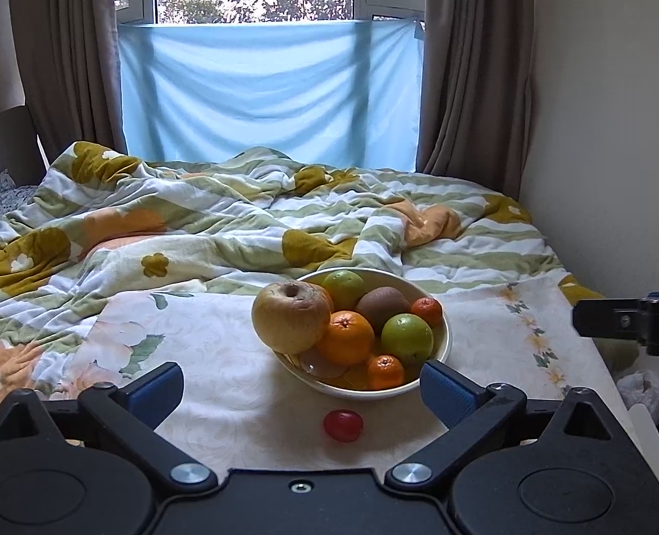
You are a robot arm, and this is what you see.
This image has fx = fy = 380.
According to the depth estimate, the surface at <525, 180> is 131.0 centimetres from the camera.
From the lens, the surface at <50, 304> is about 68.2 centimetres away.
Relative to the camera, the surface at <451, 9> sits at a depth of 106.1 centimetres.
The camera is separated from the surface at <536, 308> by 46.6 centimetres.
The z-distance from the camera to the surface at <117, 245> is 80.8 centimetres.
